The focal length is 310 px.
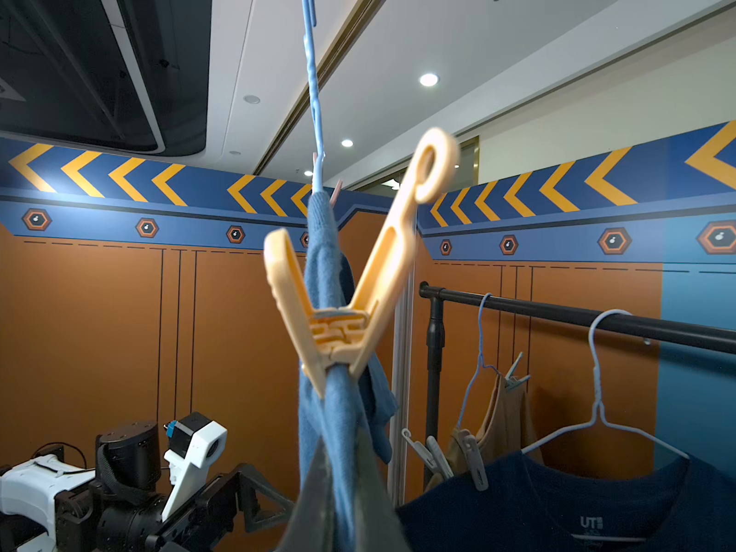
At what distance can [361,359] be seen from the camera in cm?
7.9

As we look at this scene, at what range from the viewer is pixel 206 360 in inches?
29.80

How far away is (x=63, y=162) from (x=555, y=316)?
0.932 meters

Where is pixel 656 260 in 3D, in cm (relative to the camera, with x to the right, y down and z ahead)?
(44.1, -2.3, 51.2)

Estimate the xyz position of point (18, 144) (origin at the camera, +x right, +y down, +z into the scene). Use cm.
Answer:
(-70.5, -24.7, 56.2)

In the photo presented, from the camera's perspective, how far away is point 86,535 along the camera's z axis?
0.319 meters

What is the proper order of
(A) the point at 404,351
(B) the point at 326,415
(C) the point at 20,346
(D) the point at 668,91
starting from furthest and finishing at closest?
(D) the point at 668,91
(A) the point at 404,351
(C) the point at 20,346
(B) the point at 326,415

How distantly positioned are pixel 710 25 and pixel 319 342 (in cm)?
235.2

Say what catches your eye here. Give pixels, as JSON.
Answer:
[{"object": "navy shirt", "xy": [557, 502]}]

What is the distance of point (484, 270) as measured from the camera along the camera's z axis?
30.86 inches

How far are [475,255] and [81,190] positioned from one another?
0.916m

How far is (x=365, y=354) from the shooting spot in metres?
0.079

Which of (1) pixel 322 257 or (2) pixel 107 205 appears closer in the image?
(1) pixel 322 257

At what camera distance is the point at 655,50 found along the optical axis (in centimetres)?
165.2

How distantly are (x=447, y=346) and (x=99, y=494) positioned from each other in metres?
0.764

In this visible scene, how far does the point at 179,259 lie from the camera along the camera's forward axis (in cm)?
71.3

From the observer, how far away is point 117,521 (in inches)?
12.41

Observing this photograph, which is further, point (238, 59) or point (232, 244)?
point (238, 59)
